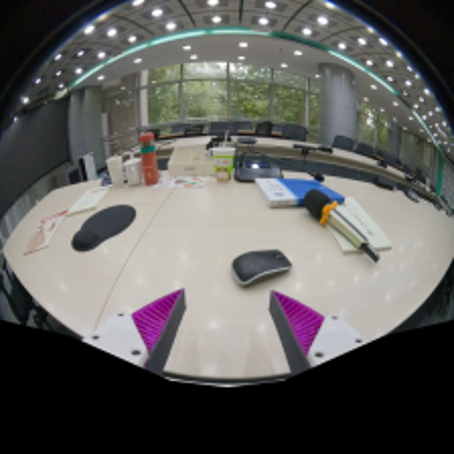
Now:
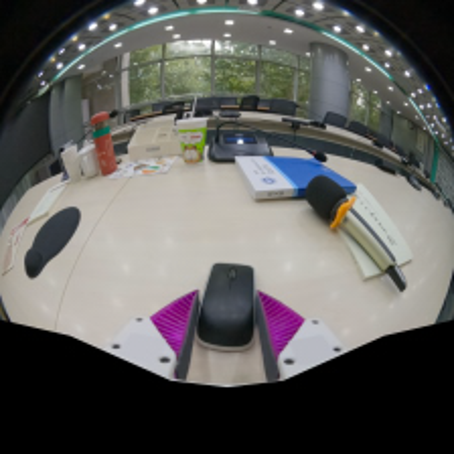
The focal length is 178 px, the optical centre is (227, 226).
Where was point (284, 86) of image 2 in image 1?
[296, 109]
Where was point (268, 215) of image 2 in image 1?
[278, 216]
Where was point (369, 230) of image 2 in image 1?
[346, 221]
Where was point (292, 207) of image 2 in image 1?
[295, 212]
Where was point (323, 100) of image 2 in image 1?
[332, 124]
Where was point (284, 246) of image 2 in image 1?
[288, 232]
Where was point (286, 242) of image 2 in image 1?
[290, 230]
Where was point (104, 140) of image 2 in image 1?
[151, 156]
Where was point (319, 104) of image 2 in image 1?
[328, 128]
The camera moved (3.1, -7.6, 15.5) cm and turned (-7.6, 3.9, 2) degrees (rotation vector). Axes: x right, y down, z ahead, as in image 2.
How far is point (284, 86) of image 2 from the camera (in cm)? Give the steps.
In image 1: (296, 109)
Lens distortion: too large to triangulate
Depth ≈ 375.6 cm
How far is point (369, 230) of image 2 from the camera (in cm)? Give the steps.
In image 1: (346, 221)
Lens distortion: too large to triangulate
Depth ≈ 22.0 cm
